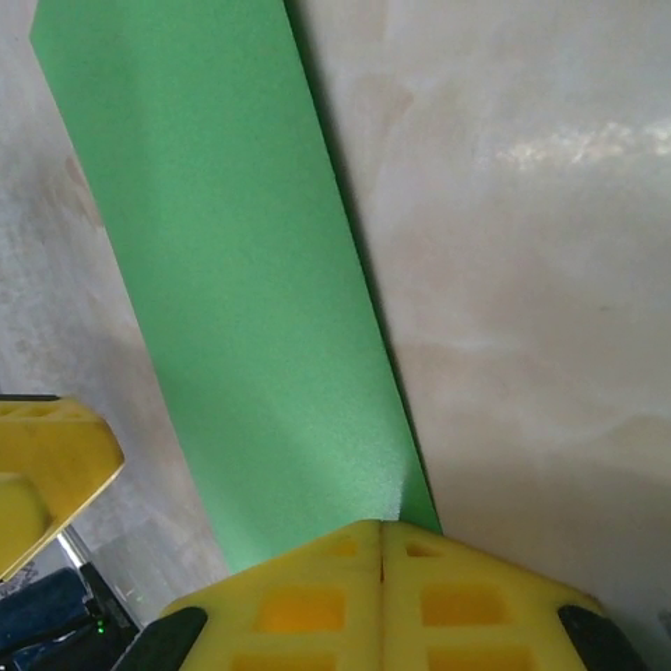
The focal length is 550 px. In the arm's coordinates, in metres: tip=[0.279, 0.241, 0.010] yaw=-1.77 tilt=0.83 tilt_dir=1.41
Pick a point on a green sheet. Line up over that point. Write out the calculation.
Green sheet: pixel (186, 105)
Where the gripper would land: (390, 544)
Offset right in the picture ≈ -0.050 m
Offset up in the picture ≈ 0.067 m
Picture right, in the arm's axes = (cos(yaw), sin(yaw)) = (cos(-1.77), sin(-1.77)) = (-0.198, -0.980)
Picture up, in the arm's axes = (-sin(yaw), cos(yaw)) = (0.980, -0.198)
Move = offset right × picture right + offset up × picture up = -0.050 × (-0.198, -0.980) + 0.067 × (0.980, -0.198) = (0.076, 0.036) m
Goal = tip + move = (0.279, 0.241) + (0.076, 0.036) = (0.355, 0.277) m
Length of the move = √(0.076² + 0.036²) = 0.084 m
Lined up to begin with (within 0.02 m)? 0.084 ≥ 0.02, so no
